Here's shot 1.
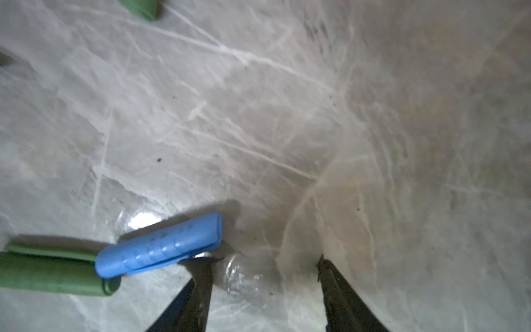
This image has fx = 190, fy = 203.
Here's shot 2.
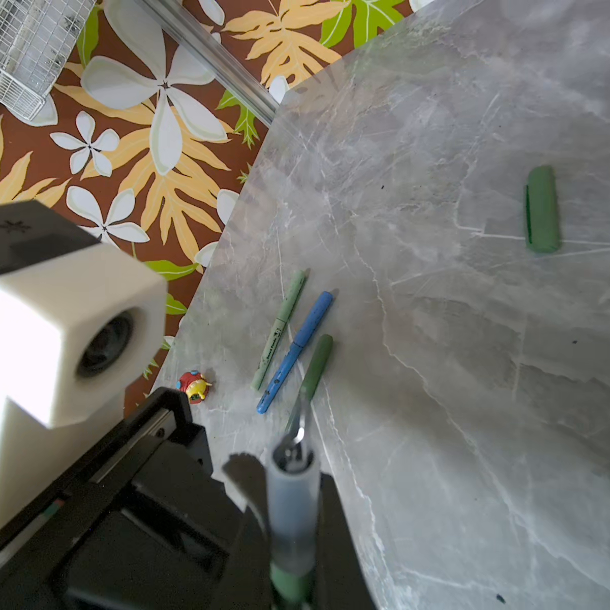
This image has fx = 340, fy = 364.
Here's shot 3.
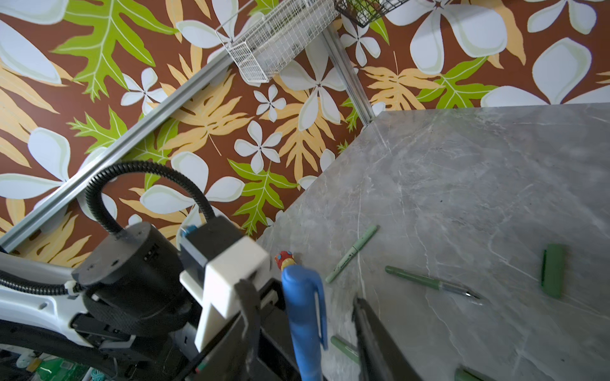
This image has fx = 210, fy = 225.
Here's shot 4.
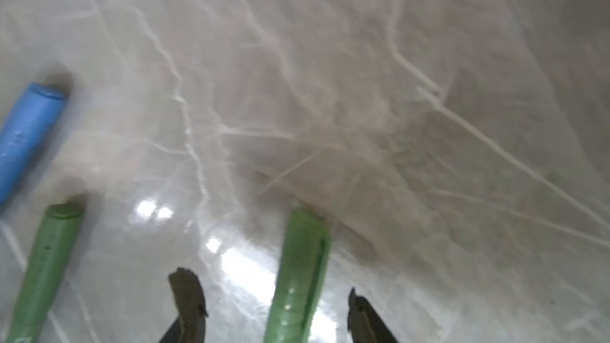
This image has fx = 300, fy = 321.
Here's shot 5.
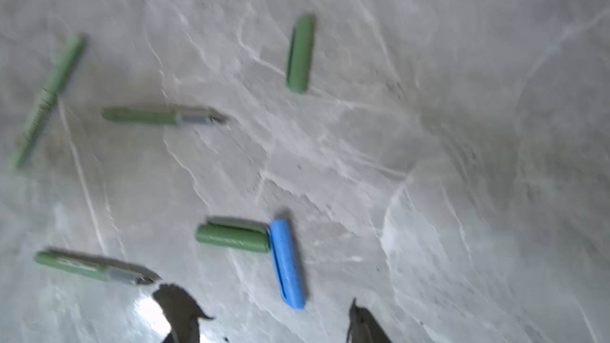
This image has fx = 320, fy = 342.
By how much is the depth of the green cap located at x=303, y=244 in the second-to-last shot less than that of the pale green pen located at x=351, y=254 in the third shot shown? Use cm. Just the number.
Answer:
30.6
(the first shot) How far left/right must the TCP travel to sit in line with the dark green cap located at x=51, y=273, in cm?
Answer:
9.7 to the left
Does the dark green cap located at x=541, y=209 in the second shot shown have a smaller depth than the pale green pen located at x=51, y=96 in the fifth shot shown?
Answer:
Yes
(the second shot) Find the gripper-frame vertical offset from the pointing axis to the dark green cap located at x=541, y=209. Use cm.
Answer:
3.9 up
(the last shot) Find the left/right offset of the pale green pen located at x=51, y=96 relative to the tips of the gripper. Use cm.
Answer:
21.7 to the left
